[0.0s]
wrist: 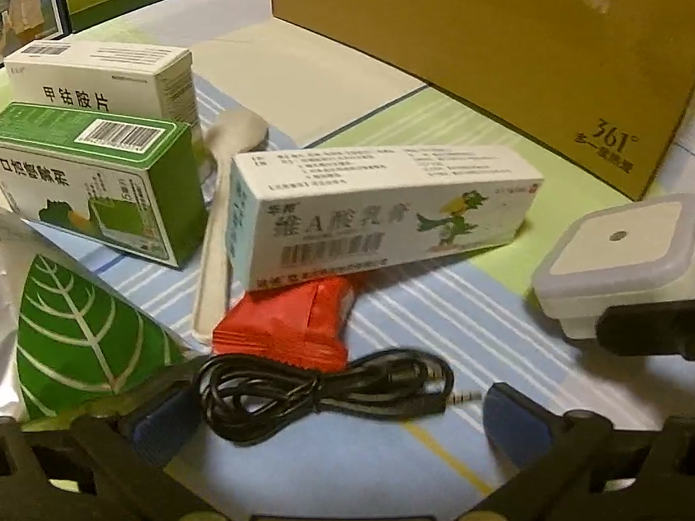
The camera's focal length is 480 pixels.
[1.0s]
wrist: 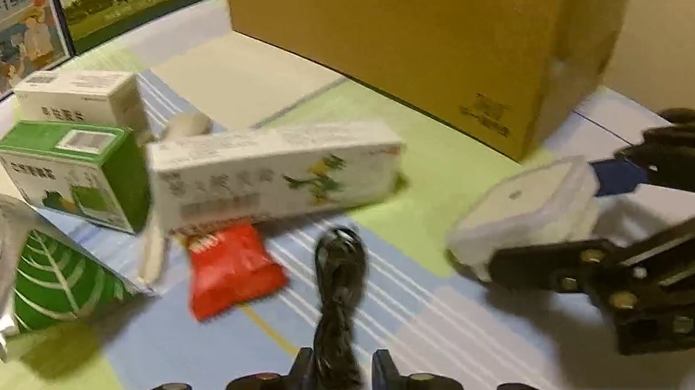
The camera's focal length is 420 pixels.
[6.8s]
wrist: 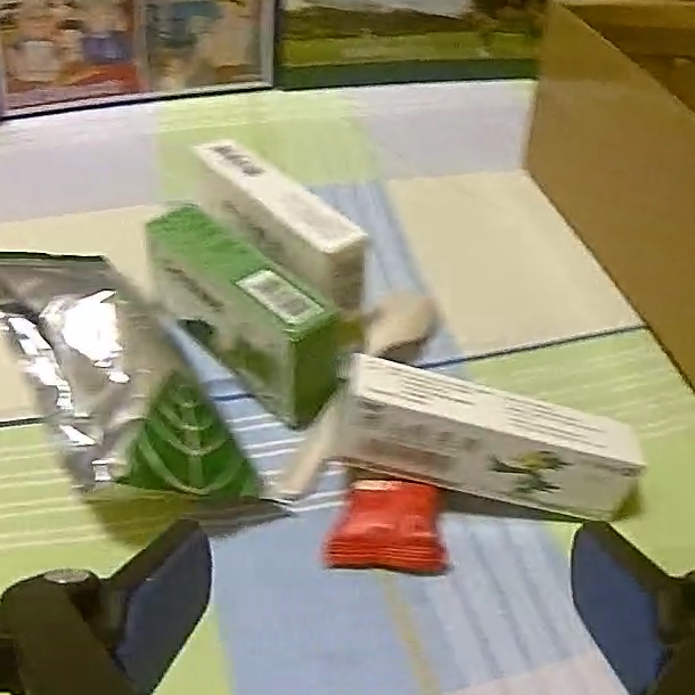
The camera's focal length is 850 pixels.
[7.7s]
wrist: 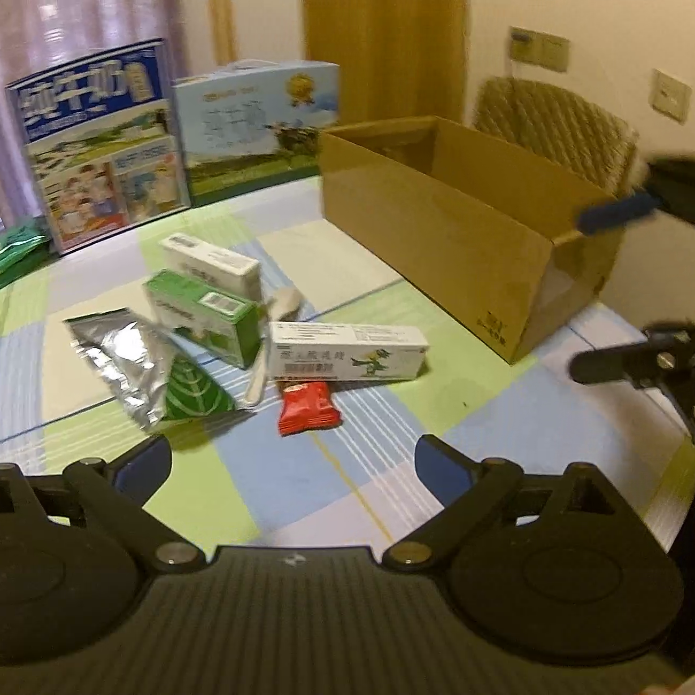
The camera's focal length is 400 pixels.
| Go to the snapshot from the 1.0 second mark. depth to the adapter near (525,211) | 158 mm |
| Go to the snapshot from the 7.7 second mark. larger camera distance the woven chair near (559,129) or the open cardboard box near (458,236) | the woven chair |
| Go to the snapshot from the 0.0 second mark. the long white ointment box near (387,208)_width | 43 mm |
